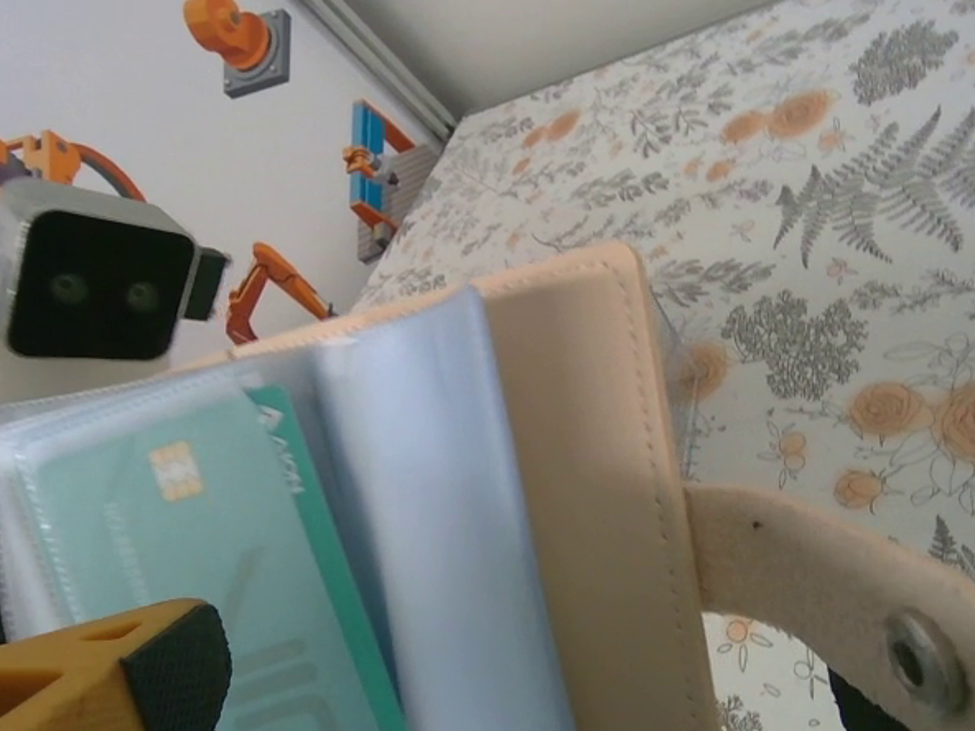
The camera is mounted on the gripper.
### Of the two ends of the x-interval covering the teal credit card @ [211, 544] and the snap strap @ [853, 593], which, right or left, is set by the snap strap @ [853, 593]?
right

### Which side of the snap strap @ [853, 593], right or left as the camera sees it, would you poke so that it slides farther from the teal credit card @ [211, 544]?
left

